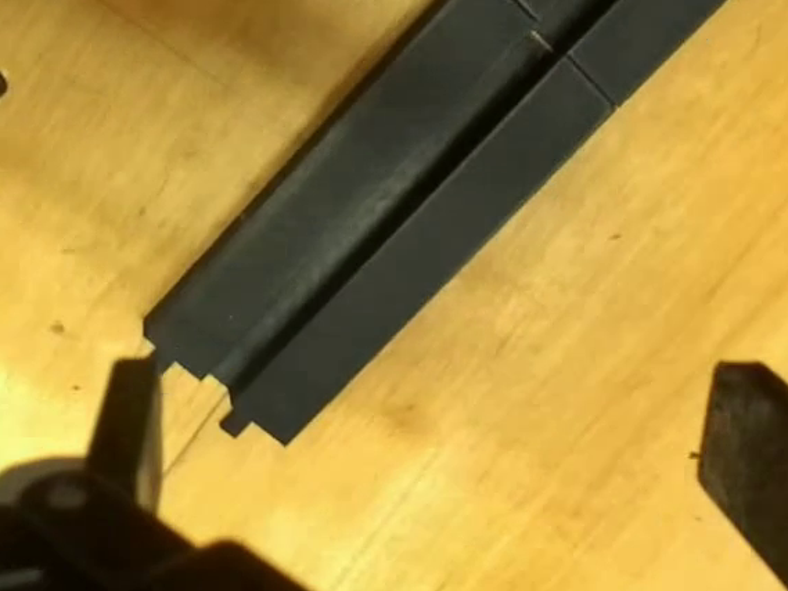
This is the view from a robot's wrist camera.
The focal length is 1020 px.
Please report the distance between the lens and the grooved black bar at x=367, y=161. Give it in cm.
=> Relative to the camera, the grooved black bar at x=367, y=161 sits at a depth of 31.7 centimeters.
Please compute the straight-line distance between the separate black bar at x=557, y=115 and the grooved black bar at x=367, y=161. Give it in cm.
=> As the crow flies, the separate black bar at x=557, y=115 to the grooved black bar at x=367, y=161 is 6.0 centimeters.
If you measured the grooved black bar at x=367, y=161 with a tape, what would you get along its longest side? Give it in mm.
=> The actual length of the grooved black bar at x=367, y=161 is close to 156 millimeters.
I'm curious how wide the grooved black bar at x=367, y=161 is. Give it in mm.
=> A grasp on the grooved black bar at x=367, y=161 requires a jaw opening of about 35 millimeters.
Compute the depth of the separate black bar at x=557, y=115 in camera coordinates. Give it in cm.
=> The estimated depth of the separate black bar at x=557, y=115 from the camera is 31.6 centimeters.
